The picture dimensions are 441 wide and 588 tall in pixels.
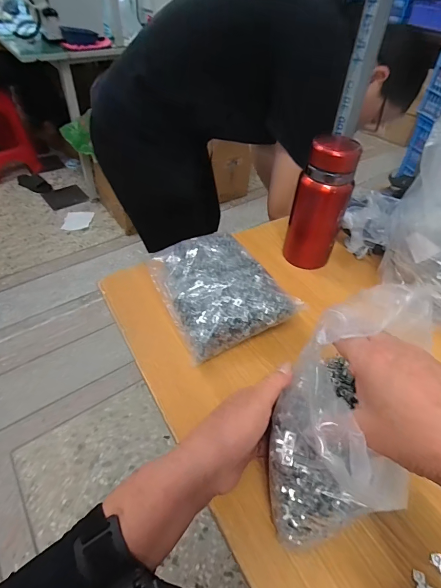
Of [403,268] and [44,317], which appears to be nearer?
[403,268]

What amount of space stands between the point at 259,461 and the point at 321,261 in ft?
1.167

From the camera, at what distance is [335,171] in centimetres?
50.5

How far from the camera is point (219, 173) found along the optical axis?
2.072 meters

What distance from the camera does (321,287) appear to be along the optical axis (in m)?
0.578

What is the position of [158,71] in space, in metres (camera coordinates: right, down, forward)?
(-0.132, -0.475, 0.751)

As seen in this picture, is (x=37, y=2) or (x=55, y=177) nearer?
(x=37, y=2)

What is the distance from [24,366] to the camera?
1.389 metres

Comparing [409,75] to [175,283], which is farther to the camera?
[409,75]

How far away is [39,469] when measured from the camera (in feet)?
3.537

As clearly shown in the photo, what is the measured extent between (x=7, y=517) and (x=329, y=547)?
1.065 metres

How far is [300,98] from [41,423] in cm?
124.1

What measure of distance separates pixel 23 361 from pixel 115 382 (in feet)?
1.332

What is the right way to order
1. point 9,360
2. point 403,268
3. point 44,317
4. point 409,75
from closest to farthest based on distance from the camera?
1. point 403,268
2. point 409,75
3. point 9,360
4. point 44,317

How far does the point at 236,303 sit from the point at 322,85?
54.1cm

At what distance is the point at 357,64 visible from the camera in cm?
49.3

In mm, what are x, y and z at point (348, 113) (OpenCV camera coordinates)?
(194, -273, 534)

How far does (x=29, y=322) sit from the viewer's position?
153.6 cm

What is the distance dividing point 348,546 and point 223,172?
2.009 m

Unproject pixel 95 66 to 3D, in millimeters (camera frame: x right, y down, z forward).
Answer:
(-626, -1135, 1759)

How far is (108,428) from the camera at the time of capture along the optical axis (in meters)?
1.157

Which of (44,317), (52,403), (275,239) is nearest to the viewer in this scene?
(275,239)

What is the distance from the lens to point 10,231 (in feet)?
6.757
